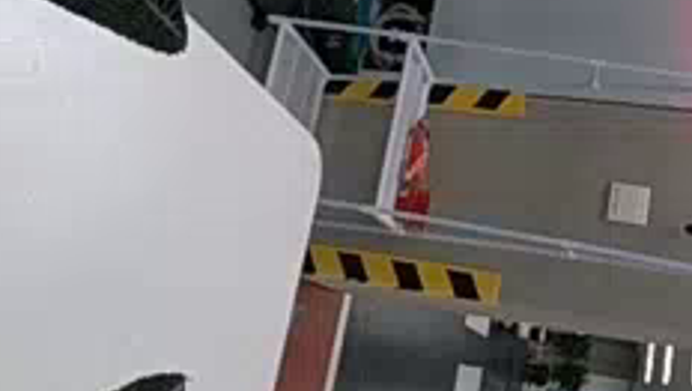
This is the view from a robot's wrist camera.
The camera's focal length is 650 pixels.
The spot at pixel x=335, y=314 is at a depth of 3.0 meters.
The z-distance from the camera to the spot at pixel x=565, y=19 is 2.2 meters.
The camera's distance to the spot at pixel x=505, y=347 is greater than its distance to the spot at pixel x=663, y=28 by 7.7 meters.
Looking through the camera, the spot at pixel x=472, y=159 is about 2.1 meters away.
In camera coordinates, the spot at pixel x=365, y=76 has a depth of 2.3 meters.
